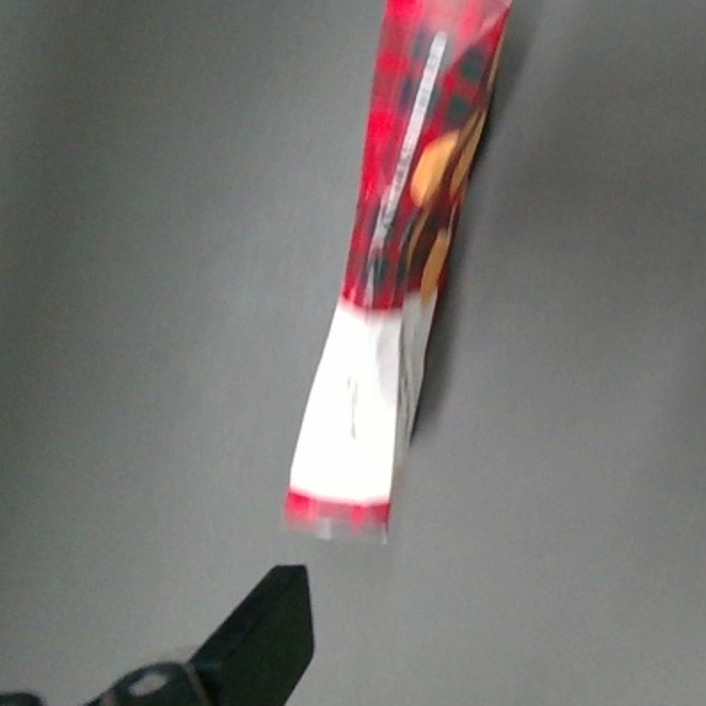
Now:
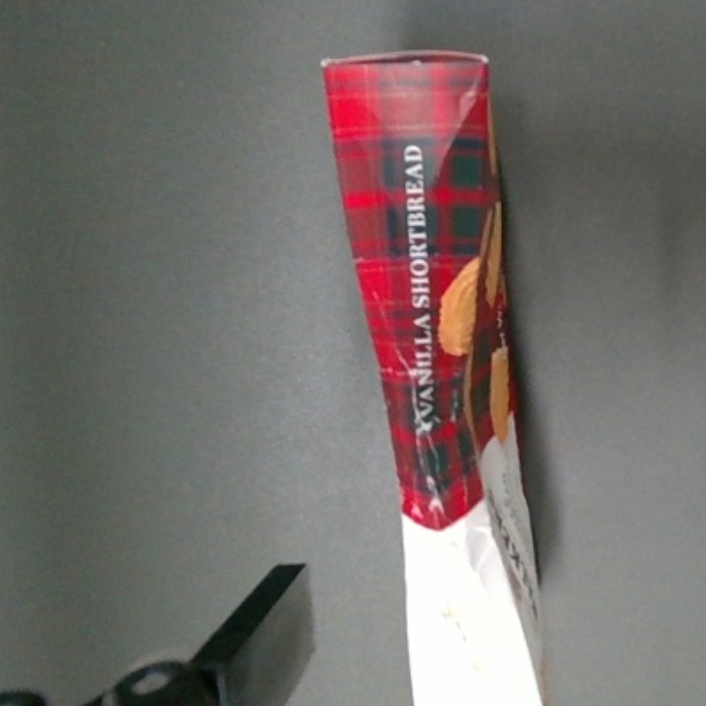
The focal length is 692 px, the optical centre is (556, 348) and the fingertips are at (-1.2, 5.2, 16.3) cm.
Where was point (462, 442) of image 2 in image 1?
[401, 265]
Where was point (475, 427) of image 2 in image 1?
[410, 270]
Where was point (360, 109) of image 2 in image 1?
out of view
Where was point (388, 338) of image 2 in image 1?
[375, 167]
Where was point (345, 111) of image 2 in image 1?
out of view
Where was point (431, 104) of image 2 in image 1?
[462, 14]
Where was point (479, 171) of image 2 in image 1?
[479, 78]
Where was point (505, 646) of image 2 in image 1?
[380, 430]
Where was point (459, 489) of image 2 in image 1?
[388, 294]
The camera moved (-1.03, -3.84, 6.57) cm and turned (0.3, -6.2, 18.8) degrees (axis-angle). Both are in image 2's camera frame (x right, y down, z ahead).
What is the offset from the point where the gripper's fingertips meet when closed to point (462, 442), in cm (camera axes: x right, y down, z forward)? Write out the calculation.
In image 1: (401, 265)
Lens distortion: small
Corrected for the turn = (401, 265) rotated by (-0.3, 6.2, -18.8) degrees = (459, 311)
Parallax in y = 311 - 442 = -131 px
Pixels from centre = 311 - 348 = -37 px
Depth = (focal length · move down - pixels from centre · move ahead) / parallax = (692 · (-3.84) - (-37) · 6.57) / (-131) = (-2657.28 - (-243.09)) / (-131) = -2414.19 / (-131) = 18.4 cm
Right of the camera = (x - centre x) · depth / focal length = (462 - 556) · 18.4 / 692 = -2.5 cm
Down from the camera = (y - centre y) · depth / focal length = (442 - 348) · 18.4 / 692 = 2.5 cm
From the fingertips = (right, down, depth) - fingertips = (-2.5, 2.5, 18.4) - (-1.2, 5.2, 16.3) = (-1.3, -2.7, 2.1) cm
Is that point where the fingertips would close? no
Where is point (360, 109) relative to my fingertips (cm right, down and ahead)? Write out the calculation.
In image 1: out of view, so can't triangulate
Estimated depth ≈ 16.2 cm
Right of the camera = (x - centre x) · depth / focal length = (360 - 556) · 16.2 / 692 = -4.6 cm
Down from the camera = (y - centre y) · depth / focal length = (109 - 348) · 16.2 / 692 = -5.6 cm
From the fingertips = (right, down, depth) - fingertips = (-4.6, -5.6, 16.2) - (-1.2, 5.2, 16.3) = (-3.4, -10.8, -0.1) cm
Is that point where the fingertips would close? no
